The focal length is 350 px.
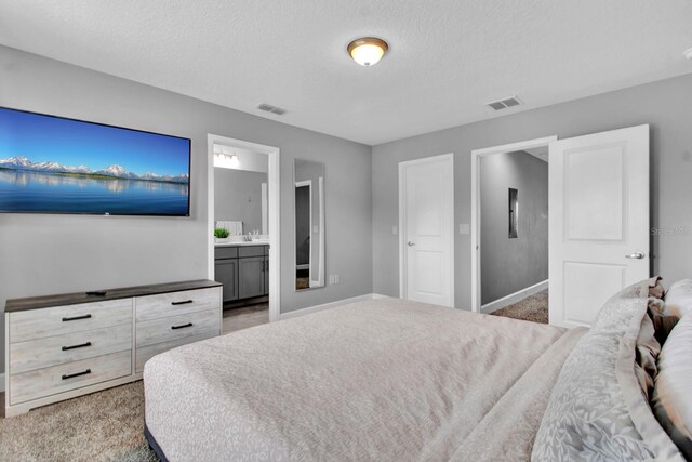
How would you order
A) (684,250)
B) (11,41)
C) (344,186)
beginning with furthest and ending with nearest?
(344,186) → (684,250) → (11,41)

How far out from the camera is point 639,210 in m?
3.01

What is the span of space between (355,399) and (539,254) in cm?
617

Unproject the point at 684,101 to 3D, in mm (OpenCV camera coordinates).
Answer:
(2888, -1105, 2961)

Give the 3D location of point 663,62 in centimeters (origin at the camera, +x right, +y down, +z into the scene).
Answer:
(251, -134, 275)

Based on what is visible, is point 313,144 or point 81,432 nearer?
point 81,432

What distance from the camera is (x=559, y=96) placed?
11.3 feet

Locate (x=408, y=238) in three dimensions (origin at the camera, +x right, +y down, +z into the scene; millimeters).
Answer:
(898, 109, 5020)

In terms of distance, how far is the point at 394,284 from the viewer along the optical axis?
5.18m

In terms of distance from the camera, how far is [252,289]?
16.8 ft

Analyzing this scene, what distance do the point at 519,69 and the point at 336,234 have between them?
9.61 feet

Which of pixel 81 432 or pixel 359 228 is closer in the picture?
pixel 81 432

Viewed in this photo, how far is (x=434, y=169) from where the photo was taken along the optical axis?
472cm

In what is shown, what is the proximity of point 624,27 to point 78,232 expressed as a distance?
4.23 m

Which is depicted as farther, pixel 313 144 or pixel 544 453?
pixel 313 144

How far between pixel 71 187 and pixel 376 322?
8.51ft

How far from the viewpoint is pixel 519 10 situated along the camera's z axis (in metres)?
2.10

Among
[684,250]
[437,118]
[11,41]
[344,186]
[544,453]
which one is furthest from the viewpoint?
[344,186]

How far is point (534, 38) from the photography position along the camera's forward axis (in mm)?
2404

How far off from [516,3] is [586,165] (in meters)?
1.95

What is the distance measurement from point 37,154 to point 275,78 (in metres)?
1.89

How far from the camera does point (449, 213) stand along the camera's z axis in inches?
178

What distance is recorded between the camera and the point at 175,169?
10.7 feet
